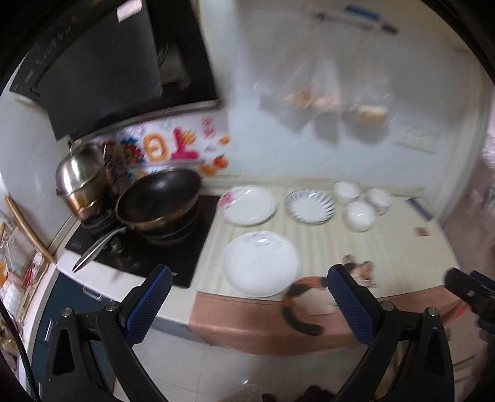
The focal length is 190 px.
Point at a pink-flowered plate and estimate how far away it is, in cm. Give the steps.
Position in the image: (247, 205)
Edges: (217, 206), (277, 206)
Size in pixels = 277 - 217 = 60 px
True size ≈ 21.4 cm
Depth = focal length · true size / size in pixels = 190 · 21.4 / 60 = 67.8 cm
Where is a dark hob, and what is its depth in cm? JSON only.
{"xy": [148, 247], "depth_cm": 56.0}
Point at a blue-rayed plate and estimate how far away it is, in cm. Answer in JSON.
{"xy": [310, 202], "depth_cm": 66.6}
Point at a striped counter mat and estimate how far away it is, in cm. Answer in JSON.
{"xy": [356, 247], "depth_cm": 51.8}
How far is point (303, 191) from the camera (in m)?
0.70
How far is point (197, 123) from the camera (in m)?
0.57
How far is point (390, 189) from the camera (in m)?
0.66
